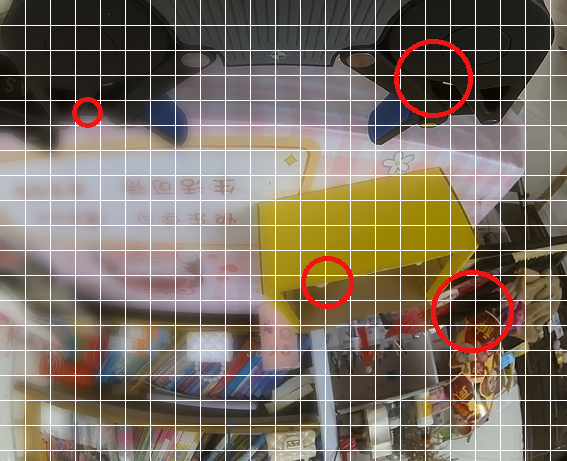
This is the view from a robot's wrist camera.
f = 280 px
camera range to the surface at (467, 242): 25.4 cm
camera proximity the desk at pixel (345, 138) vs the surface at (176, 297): the desk at pixel (345, 138)
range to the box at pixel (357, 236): 28.7 cm
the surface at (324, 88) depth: 29.3 cm
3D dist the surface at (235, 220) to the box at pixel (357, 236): 16.5 cm
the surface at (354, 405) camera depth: 74.1 cm
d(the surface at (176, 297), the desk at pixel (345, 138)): 51.5 cm
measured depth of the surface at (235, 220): 37.2 cm
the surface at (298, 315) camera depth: 46.5 cm
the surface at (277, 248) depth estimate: 30.1 cm
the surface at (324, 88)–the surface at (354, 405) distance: 85.8 cm
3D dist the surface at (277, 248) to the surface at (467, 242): 20.8 cm
